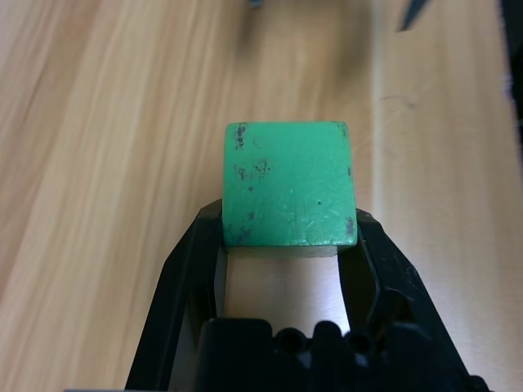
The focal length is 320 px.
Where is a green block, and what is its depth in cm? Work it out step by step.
Position in the image: (286, 171)
Edges: (223, 189), (354, 189)
Apparent size = 354 - 223 = 131 px
Actual size ≈ 3.8 cm
Distance from the camera = focal length · actual size / apparent size = 320 · 3.8 / 131 = 9.3 cm
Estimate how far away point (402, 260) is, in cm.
8.7
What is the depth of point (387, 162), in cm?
20.1
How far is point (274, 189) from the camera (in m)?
0.094
